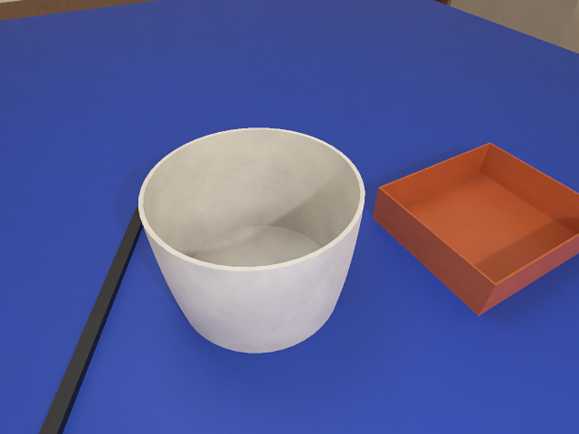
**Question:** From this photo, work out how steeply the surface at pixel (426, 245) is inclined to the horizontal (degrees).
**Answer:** 90°

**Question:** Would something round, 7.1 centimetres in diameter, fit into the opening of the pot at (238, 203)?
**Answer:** yes

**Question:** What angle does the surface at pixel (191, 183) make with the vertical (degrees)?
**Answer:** 3°

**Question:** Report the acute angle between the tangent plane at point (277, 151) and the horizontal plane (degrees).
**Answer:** 88°

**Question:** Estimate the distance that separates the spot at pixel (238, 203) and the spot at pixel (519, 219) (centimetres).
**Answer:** 29.6 centimetres

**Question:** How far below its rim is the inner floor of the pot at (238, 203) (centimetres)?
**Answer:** 10.8 centimetres

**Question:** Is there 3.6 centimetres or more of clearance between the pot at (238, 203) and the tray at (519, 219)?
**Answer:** yes

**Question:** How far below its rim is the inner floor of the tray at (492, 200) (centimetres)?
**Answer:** 4.0 centimetres

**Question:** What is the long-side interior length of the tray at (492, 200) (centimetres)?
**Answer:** 16.1 centimetres

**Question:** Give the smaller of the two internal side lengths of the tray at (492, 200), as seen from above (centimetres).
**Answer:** 13.8 centimetres

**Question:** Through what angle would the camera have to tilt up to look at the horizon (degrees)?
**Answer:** 43°

